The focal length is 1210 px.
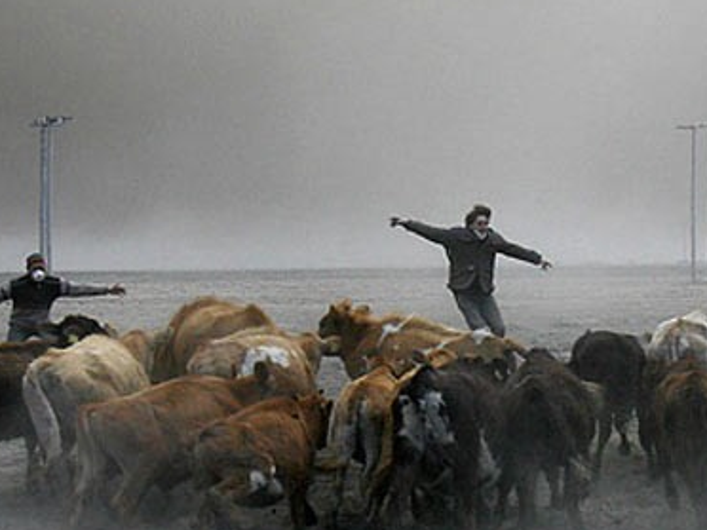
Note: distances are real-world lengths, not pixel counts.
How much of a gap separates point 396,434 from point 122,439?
190 cm

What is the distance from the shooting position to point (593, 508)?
30.7 ft

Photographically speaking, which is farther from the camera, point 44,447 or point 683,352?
point 683,352

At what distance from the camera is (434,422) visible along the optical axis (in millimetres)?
7852

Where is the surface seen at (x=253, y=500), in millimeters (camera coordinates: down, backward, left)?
(1554, -7891, 658)

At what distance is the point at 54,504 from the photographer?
9.59m

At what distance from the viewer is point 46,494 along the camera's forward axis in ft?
32.3

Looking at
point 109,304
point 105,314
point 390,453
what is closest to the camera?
point 390,453

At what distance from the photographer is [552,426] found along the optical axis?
828cm

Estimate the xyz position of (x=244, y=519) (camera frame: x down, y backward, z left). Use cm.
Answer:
(170, -798, 73)

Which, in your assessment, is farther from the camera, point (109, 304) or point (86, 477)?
point (109, 304)

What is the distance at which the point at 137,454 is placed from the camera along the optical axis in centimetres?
822

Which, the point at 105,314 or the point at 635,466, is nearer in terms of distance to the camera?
the point at 635,466

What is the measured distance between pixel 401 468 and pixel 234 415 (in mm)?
1276

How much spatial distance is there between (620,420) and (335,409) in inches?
140

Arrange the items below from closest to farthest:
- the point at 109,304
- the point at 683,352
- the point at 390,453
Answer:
the point at 390,453 < the point at 683,352 < the point at 109,304

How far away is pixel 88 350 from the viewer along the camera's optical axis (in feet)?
33.0

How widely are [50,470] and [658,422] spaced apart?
4.76 metres

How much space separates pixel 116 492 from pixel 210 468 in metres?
1.16

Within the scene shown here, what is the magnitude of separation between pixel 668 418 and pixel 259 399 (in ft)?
10.1

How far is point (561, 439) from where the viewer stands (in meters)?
8.25

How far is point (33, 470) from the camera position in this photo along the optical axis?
10088 mm

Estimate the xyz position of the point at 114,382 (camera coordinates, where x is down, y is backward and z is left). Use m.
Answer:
(0.96, -9.85, 1.95)
